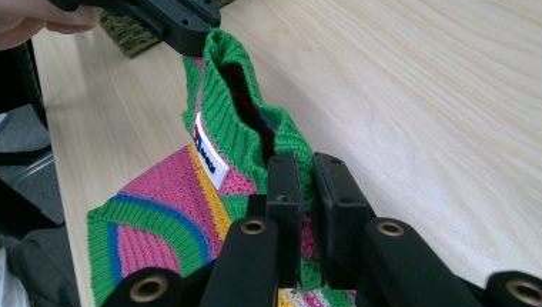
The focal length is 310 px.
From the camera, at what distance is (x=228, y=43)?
155mm

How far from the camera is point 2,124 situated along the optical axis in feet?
4.512

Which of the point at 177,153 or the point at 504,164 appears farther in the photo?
the point at 177,153

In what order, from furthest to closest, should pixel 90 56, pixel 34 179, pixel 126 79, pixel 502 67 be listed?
pixel 34 179
pixel 90 56
pixel 126 79
pixel 502 67

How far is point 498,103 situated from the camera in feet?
0.713

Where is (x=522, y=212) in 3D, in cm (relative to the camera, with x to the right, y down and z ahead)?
(14.7, 3.4, 18.0)

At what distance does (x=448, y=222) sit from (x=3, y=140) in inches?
66.99

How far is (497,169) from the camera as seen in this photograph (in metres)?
0.195

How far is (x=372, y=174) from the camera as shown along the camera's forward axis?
213mm

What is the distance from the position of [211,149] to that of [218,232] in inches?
4.18

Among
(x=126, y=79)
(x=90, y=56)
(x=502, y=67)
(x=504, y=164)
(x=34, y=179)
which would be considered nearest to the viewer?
(x=504, y=164)

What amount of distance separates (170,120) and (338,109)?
5.94 inches

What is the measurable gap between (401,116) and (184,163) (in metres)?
0.171

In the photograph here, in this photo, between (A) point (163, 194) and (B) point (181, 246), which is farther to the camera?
(A) point (163, 194)

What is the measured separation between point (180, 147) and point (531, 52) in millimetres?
285

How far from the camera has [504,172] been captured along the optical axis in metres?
0.193

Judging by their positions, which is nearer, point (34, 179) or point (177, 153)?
point (177, 153)

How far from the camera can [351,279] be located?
76 mm

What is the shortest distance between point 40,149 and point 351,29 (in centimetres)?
135.7

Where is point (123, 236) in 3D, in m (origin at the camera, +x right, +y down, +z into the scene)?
(-0.111, 0.062, 0.232)

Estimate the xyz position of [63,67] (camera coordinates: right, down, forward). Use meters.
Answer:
(-0.248, -0.102, 0.369)

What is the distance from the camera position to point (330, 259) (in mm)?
76

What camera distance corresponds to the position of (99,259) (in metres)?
0.227
